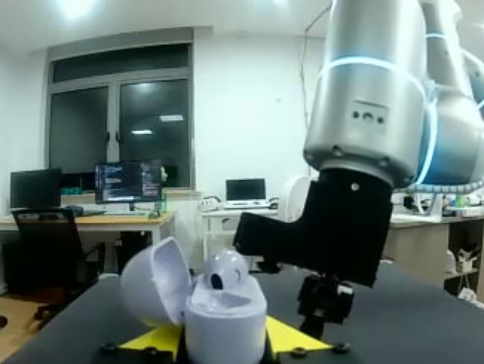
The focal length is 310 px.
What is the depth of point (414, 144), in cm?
19.7
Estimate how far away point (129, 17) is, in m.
2.367
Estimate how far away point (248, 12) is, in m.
2.426
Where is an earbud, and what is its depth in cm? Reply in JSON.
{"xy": [227, 268], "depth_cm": 10.3}
